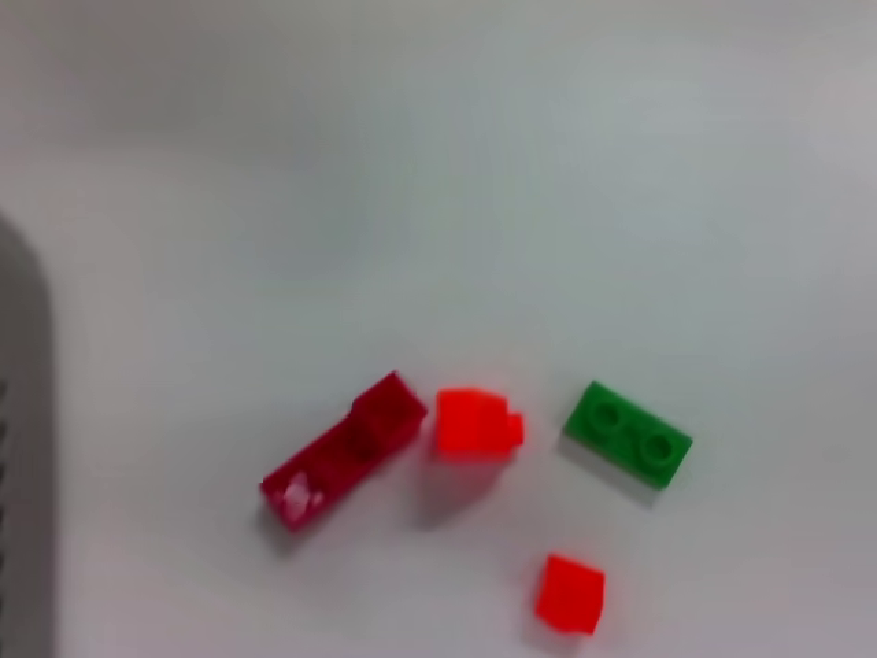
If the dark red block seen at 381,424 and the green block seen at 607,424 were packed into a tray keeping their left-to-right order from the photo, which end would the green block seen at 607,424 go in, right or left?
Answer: Right
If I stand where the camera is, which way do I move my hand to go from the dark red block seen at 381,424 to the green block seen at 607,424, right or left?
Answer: Right
